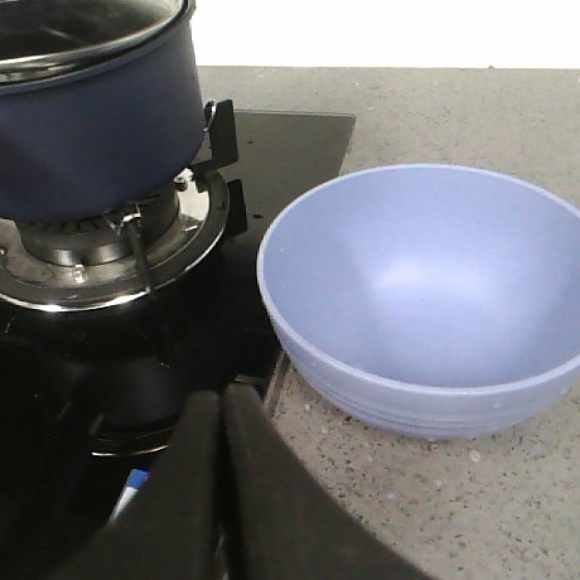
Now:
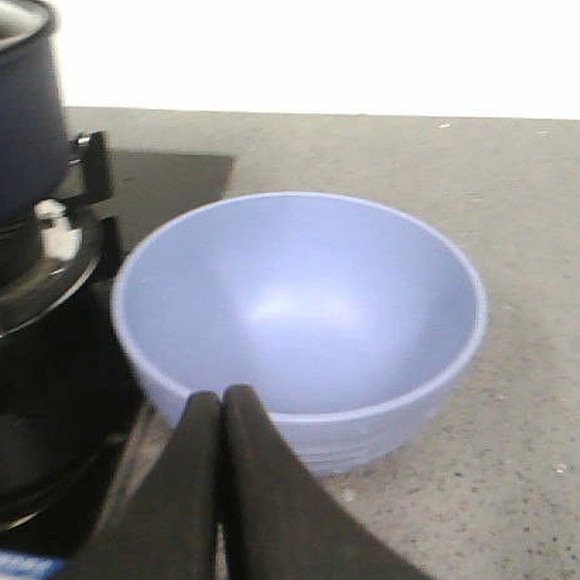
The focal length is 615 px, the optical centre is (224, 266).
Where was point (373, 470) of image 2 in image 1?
[499, 435]
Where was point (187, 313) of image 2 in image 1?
[316, 279]
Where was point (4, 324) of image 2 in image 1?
[150, 282]
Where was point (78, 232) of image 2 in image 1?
[207, 194]
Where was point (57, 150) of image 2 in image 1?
[195, 123]
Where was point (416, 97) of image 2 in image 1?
[552, 48]
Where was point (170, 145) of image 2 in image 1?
[290, 105]
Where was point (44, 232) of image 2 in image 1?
[178, 195]
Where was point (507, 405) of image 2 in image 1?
out of view
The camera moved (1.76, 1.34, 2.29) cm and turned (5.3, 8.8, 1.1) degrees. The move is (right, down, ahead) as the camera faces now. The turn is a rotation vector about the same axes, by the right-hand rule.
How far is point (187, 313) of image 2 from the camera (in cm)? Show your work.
Match in image 1: (316, 279)
Lens distortion: small
Without the rotation = (316, 279) rotated by (-5.3, -8.8, -1.1) degrees = (222, 335)
Shift in x = 222 - 187 = 35 px
Pixels from centre = 222 - 224 = -2 px
Depth = (focal length * move right - pixels from centre * move ahead) / shift = (615 * 1.76 - (-2) * 2.29) / 35 = (1082.4 - (-4.58)) / 35 = 1086.98 / 35 = 31.1 cm
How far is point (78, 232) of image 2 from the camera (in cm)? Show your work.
Match in image 1: (207, 194)
Lens distortion: small
Without the rotation = (207, 194) rotated by (-5.3, -8.8, -1.1) degrees = (111, 252)
Shift in x = 111 - 78 = 33 px
Pixels from centre = 111 - 224 = -113 px
Depth = (focal length * move right - pixels from centre * move ahead) / shift = (615 * 1.76 - (-113) * 2.29) / 33 = (1082.4 - (-258.77)) / 33 = 1341.17 / 33 = 40.6 cm
